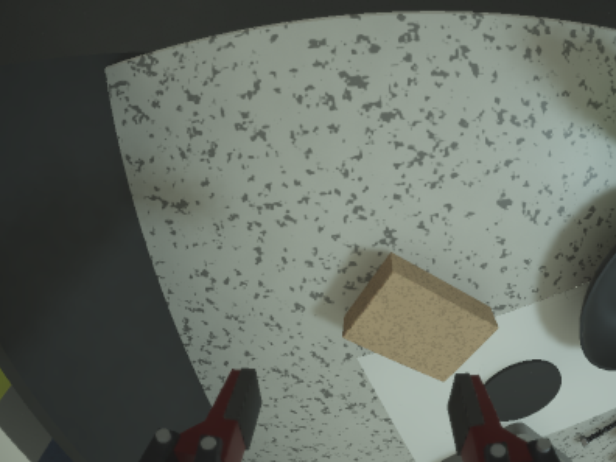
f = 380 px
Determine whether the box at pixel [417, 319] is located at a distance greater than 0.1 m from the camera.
Yes.
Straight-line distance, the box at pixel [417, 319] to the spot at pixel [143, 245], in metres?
About 0.212 m.
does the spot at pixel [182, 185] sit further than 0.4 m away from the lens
No.
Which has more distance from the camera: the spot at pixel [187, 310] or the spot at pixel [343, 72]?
The spot at pixel [187, 310].
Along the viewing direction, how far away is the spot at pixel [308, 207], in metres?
About 0.246 m.
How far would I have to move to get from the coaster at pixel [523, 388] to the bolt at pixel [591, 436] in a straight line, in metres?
About 0.166 m.
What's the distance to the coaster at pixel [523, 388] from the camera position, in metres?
About 0.283 m.
